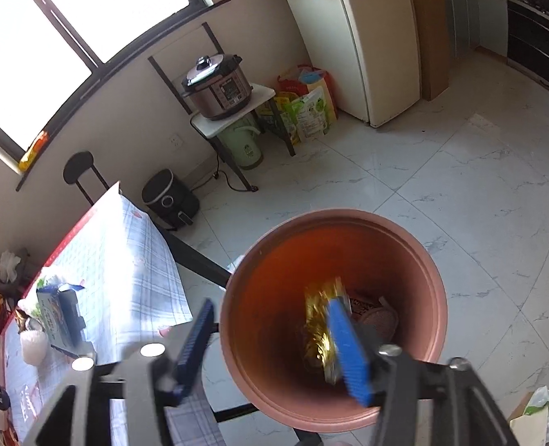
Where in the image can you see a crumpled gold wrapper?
(318, 324)

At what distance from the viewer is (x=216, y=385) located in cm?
87.7

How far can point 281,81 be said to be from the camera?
4.529ft

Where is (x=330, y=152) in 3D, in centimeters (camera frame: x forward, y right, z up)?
(132.8, 30.8, 39.3)

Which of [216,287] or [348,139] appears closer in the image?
[216,287]

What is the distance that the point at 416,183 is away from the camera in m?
1.044

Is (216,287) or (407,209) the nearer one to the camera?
(407,209)

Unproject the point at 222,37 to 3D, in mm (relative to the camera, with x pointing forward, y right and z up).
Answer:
(1093, -276, 1032)

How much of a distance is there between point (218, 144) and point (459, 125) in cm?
137.3

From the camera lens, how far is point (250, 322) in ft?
1.026

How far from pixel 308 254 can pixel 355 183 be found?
0.930 metres

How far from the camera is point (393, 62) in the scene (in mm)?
1004

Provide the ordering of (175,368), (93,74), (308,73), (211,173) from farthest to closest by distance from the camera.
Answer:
(211,173) → (308,73) → (93,74) → (175,368)

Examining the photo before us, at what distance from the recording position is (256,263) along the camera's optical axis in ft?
1.047

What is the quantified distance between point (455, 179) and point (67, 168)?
1898mm

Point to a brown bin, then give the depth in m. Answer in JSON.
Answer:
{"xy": [441, 292], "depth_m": 0.211}

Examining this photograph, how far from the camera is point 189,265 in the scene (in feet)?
2.560

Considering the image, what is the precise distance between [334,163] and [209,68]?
778 mm

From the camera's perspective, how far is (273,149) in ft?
4.907
